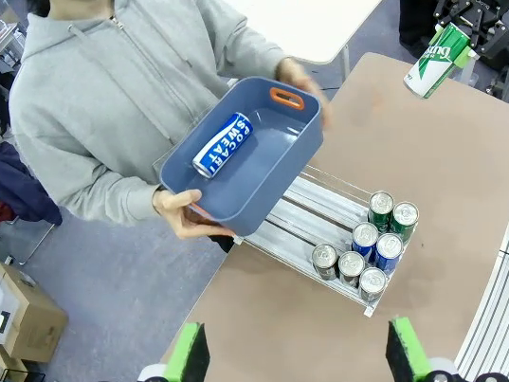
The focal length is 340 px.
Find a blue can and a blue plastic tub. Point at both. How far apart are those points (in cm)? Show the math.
Blue can: pixel (219, 149), depth ≈ 63.6 cm
Blue plastic tub: pixel (272, 118), depth ≈ 70.0 cm
Gap across the image ≈ 12.6 cm
Depth gap = 70.0 - 63.6 = 6.4 cm
Straight-line distance = √(gap across the image² + depth gap²) = √(12.6² + 6.4²) = 14.1 cm
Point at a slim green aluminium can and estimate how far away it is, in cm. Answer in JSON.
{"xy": [432, 68], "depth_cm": 45.9}
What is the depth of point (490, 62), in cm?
205.7
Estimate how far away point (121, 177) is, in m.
0.623
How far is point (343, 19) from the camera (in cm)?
114.9
